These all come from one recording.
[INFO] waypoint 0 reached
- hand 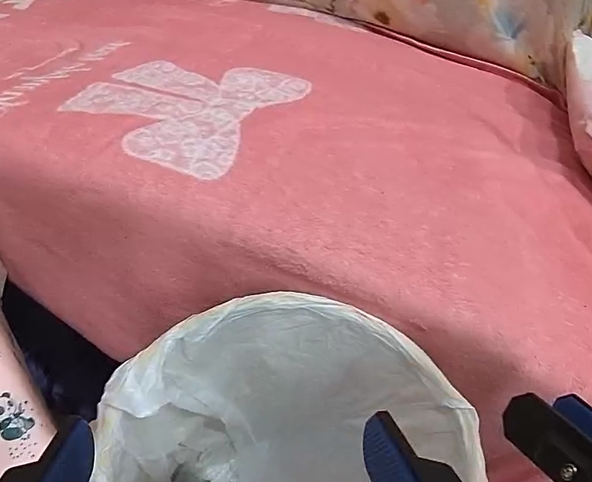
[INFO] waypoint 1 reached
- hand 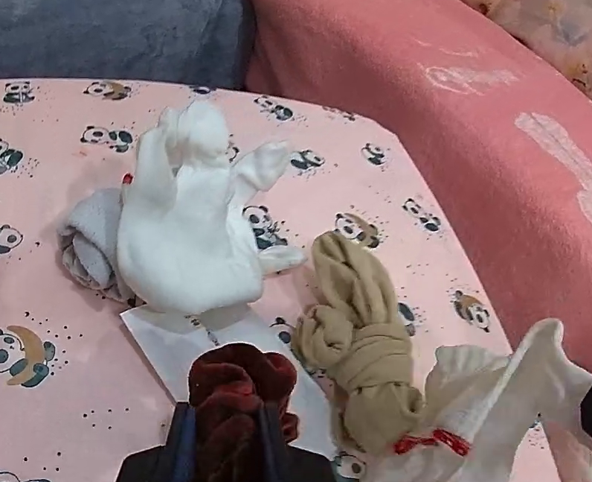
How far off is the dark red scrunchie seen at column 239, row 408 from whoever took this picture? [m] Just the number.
0.119
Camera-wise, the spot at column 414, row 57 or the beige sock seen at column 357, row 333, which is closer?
beige sock seen at column 357, row 333
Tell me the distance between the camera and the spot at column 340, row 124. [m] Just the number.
0.407
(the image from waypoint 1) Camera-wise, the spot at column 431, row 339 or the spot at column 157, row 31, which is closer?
spot at column 431, row 339
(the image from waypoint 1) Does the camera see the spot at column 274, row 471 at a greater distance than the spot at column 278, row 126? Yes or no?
No
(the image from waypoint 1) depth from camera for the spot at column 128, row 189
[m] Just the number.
0.174
